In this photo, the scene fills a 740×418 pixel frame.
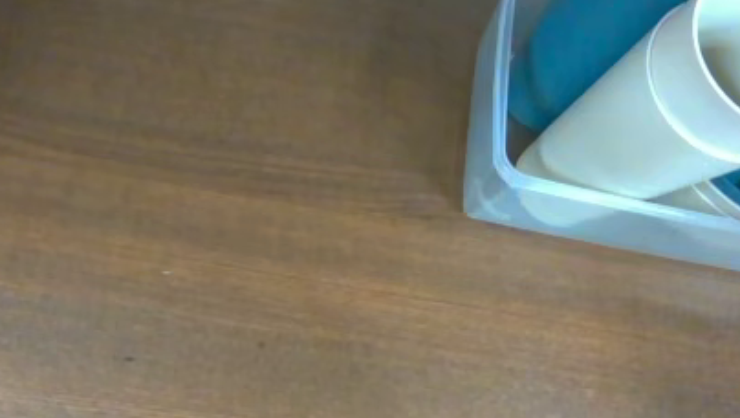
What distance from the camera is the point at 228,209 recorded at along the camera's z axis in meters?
0.43

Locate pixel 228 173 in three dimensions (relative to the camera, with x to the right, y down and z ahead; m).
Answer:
(-0.108, -0.027, 0.444)

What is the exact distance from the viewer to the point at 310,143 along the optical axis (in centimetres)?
46.5

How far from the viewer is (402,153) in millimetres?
476

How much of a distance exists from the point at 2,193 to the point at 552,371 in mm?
419

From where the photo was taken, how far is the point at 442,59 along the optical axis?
1.688 feet

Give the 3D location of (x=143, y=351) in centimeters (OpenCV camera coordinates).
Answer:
(-15.5, 9.7, 38.7)

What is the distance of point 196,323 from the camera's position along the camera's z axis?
40.0cm

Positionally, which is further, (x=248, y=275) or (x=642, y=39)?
(x=248, y=275)

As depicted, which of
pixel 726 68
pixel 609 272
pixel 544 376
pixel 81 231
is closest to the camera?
pixel 726 68

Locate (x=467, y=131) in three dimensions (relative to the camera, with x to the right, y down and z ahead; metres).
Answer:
(0.076, -0.061, 0.495)

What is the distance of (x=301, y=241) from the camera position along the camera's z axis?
0.44m

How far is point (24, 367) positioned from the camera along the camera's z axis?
0.37 m

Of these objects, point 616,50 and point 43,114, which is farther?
point 43,114

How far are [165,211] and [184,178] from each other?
0.096ft

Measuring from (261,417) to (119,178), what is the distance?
0.20 meters

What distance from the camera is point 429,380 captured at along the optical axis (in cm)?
41.7

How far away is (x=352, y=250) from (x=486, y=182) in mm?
105

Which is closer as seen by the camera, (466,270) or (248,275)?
(248,275)

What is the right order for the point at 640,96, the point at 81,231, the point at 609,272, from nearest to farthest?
the point at 640,96
the point at 81,231
the point at 609,272

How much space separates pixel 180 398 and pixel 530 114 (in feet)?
1.10

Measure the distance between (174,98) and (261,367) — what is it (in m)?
0.22

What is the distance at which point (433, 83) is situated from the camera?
19.85 inches
